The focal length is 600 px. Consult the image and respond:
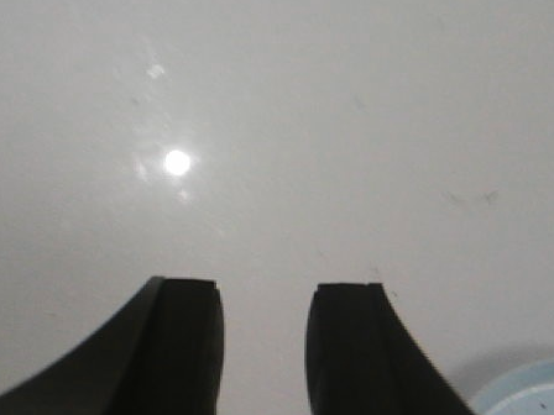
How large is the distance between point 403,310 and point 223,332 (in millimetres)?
286

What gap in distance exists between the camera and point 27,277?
1.360ft

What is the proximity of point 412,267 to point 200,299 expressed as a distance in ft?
0.990

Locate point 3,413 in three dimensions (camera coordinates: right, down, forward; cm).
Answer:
(-3.2, 2.4, 7.3)

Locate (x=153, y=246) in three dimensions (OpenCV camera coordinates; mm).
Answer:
(-84, 26, 414)

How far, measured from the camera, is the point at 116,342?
3.58 inches

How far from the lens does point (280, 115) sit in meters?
0.432

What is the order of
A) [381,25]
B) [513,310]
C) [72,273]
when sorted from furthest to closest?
[381,25]
[72,273]
[513,310]

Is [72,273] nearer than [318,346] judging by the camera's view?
No

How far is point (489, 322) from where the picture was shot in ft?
1.249

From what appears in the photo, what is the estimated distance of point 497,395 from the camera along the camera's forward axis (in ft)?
1.208

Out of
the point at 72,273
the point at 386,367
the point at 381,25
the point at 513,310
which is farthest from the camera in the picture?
the point at 381,25

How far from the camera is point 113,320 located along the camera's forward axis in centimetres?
9.9

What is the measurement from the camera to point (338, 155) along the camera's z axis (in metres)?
0.420

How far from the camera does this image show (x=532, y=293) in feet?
1.257

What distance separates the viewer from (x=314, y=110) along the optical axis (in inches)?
16.98

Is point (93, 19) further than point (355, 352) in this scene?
Yes

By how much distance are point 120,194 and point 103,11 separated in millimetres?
152

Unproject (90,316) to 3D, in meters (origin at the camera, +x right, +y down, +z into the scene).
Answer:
(-0.123, 0.072, 0.404)

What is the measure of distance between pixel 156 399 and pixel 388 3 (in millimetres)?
420

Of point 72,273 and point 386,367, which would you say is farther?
point 72,273

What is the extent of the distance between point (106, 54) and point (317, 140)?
17.5 cm

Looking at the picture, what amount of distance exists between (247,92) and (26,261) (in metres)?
0.194
